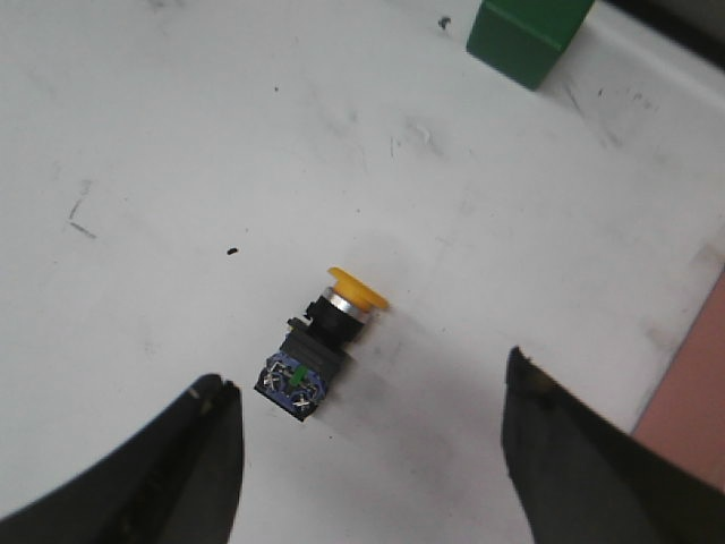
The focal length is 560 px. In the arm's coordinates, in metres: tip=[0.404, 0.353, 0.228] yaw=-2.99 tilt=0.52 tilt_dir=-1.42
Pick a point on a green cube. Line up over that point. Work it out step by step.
Green cube: at (519, 36)
Going straight down, the gripper lands at: (371, 372)
Gap right in the image ≈ 0.081 m
Gap up in the image ≈ 0.172 m
Image right, in the arm's axes = (cos(yaw), sin(yaw)) = (cos(-2.99), sin(-2.99)) = (-0.989, -0.151)
Image up, in the arm's axes = (-sin(yaw), cos(yaw)) = (0.151, -0.989)
Move = gap right × image right + gap up × image up = 0.081 × (-0.989, -0.151) + 0.172 × (0.151, -0.989) = (-0.054, -0.182) m
New position = tip + move = (0.404, 0.353) + (-0.054, -0.182) = (0.350, 0.171) m
Distance to move = √((-0.054)² + (-0.182)²) = 0.190 m
Lined up already (within 0.02 m)? 0.190 ≥ 0.02, so no
